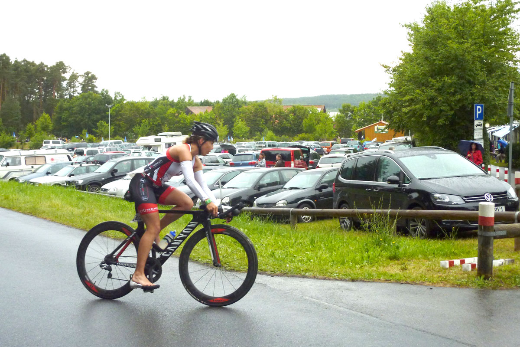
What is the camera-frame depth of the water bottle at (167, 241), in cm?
537.5
